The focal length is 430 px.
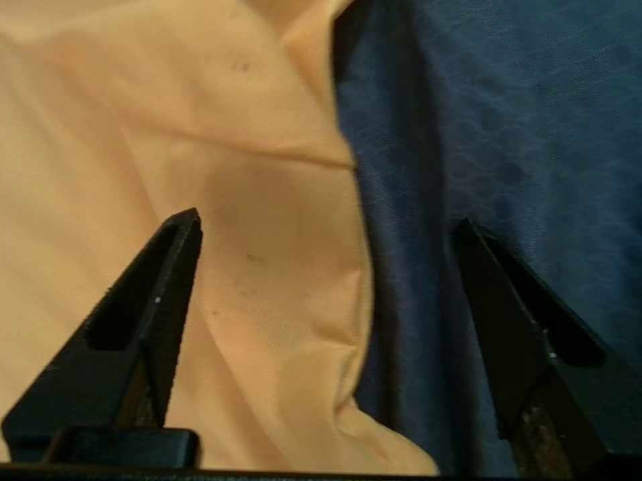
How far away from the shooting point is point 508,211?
124 mm

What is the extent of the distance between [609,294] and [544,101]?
0.183 ft

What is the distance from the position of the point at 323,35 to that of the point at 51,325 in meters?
0.141

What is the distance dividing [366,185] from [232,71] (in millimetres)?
50

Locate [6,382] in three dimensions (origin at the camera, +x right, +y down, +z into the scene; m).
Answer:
(-0.125, 0.056, 0.162)

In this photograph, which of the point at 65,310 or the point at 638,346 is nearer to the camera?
the point at 638,346

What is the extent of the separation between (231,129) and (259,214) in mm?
26

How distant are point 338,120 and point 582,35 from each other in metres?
0.068

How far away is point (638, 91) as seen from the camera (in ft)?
0.393

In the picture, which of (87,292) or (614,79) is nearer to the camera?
(614,79)

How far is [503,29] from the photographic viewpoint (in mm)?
119

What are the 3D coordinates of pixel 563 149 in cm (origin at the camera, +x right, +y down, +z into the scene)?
(6.6, -2.5, 12.3)

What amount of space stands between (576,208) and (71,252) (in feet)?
0.547

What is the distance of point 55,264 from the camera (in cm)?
15.5

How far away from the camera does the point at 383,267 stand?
0.432 feet

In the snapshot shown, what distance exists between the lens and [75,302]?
155 millimetres

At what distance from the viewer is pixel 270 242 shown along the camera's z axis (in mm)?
131

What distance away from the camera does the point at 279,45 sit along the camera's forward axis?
0.118m

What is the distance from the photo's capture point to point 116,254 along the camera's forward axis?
0.154 meters

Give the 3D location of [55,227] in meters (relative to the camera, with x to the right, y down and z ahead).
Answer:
(-0.100, -0.005, 0.155)
